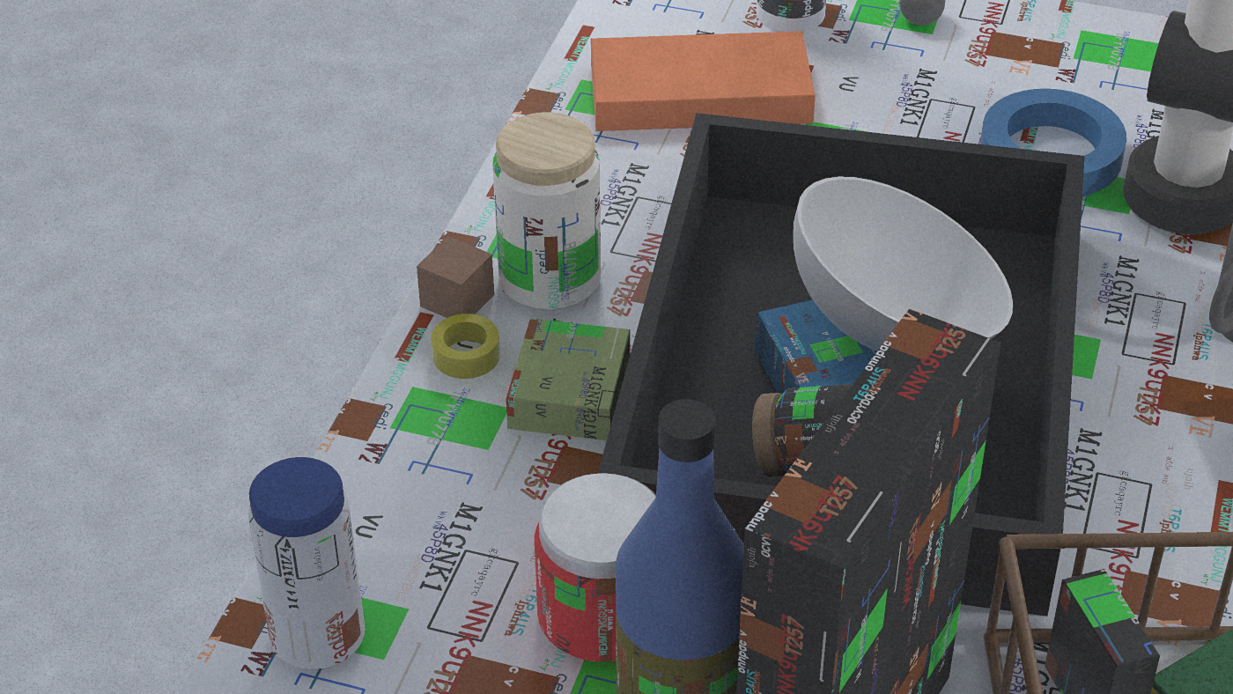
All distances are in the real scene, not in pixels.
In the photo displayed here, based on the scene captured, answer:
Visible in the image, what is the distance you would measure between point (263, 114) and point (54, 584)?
865 mm

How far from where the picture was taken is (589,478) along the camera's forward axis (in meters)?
1.407

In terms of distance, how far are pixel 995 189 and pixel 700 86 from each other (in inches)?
10.67

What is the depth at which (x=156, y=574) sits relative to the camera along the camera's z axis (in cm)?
242.8

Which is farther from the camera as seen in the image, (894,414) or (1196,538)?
(1196,538)

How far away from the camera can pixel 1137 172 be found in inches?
68.17

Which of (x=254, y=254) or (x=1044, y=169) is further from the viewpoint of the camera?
(x=254, y=254)

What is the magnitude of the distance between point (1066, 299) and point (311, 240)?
147.2cm

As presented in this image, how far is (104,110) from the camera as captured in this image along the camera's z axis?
120.23 inches

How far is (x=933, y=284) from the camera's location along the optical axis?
1.610m

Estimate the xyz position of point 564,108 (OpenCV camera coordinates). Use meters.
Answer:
(-0.044, -0.200, 1.854)

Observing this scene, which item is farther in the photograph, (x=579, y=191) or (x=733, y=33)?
(x=733, y=33)

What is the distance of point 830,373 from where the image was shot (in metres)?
1.551

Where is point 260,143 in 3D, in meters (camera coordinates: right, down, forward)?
(-0.484, -0.277, 2.998)

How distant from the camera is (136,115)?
119.87 inches

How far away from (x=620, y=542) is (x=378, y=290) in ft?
4.765

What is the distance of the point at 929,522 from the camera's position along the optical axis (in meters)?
1.212
